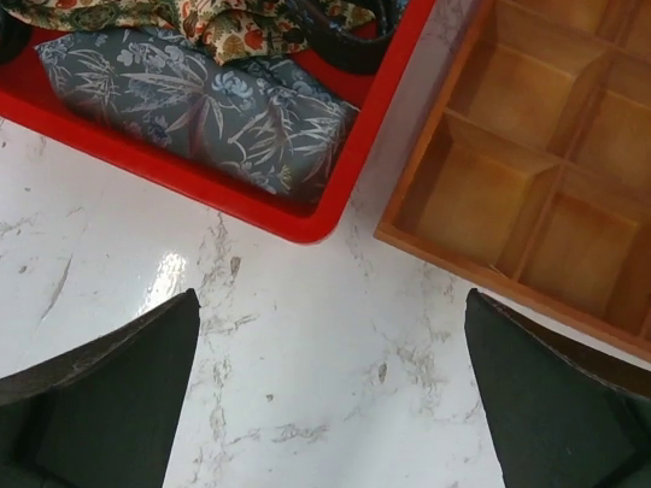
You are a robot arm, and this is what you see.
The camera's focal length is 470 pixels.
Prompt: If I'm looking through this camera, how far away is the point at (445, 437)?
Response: The point at (445, 437) sits about 12.8 inches away.

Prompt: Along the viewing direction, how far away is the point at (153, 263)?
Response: It's about 13.5 inches away.

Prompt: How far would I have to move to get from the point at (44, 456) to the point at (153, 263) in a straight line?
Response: My estimate is 11.1 inches.

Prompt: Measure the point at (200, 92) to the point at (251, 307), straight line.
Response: They're about 6.1 inches apart.

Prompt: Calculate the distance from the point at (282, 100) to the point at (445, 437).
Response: Approximately 10.0 inches.

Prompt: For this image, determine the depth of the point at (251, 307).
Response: 13.3 inches.

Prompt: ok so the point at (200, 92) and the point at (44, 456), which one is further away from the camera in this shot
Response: It's the point at (200, 92).

